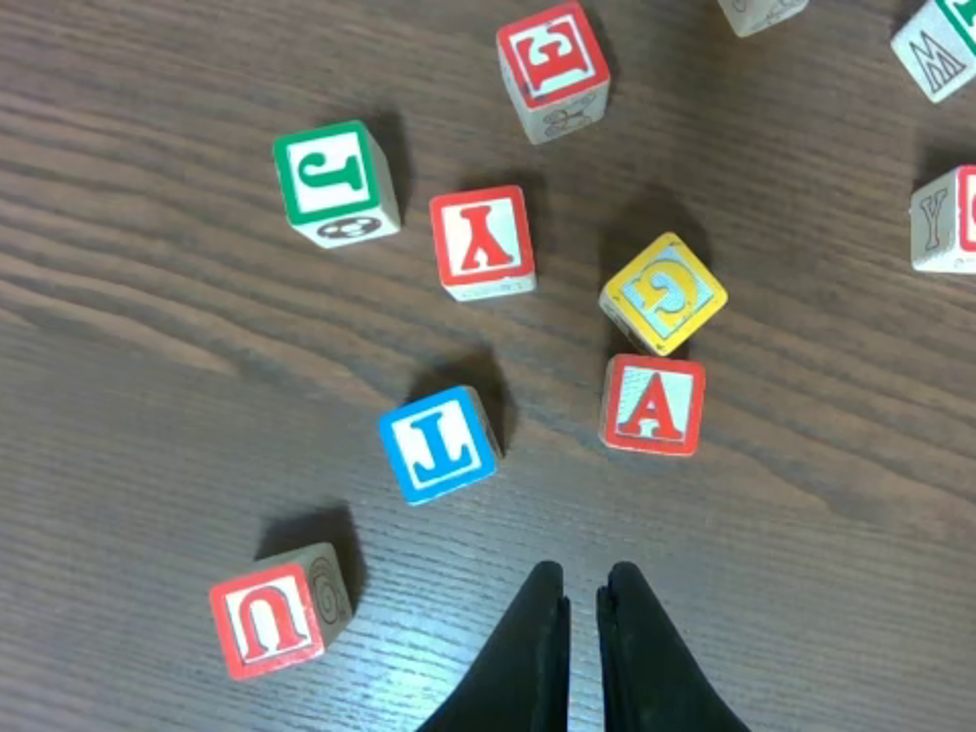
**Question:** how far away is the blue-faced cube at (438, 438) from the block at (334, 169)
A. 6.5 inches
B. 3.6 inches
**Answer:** B. 3.6 inches

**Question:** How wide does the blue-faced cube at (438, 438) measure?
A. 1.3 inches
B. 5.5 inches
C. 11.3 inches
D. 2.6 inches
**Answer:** A. 1.3 inches

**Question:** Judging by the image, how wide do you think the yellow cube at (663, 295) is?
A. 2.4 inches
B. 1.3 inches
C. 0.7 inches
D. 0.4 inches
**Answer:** B. 1.3 inches

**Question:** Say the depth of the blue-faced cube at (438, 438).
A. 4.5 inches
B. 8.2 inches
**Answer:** B. 8.2 inches

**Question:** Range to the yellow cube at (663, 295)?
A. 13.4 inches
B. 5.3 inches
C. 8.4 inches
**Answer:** C. 8.4 inches

